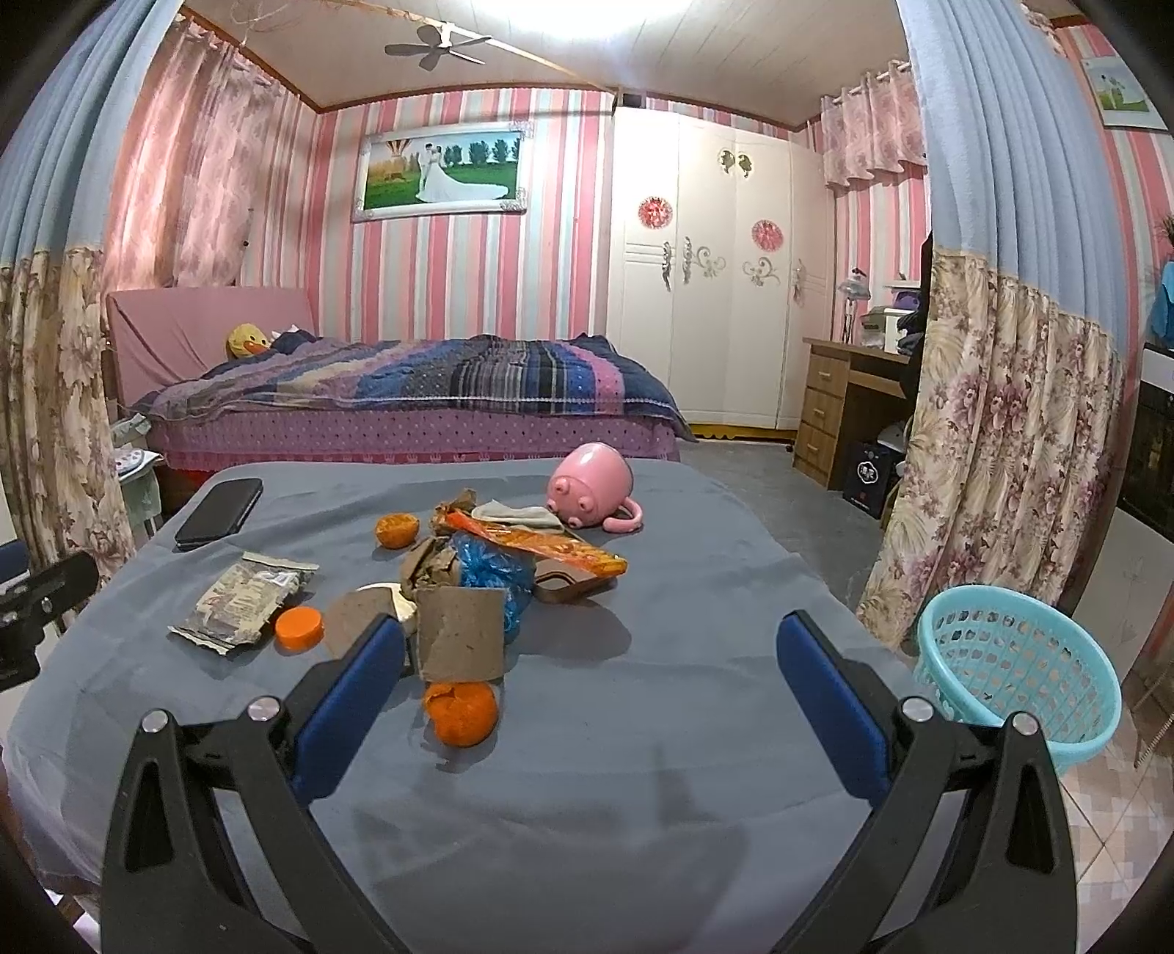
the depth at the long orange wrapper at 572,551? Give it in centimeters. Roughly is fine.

32 cm

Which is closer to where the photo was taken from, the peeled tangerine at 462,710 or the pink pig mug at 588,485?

the peeled tangerine

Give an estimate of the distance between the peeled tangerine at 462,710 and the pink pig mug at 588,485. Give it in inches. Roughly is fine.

11 in

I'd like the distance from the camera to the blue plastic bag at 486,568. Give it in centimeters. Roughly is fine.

32 cm

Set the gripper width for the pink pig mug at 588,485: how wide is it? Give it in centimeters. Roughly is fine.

9 cm

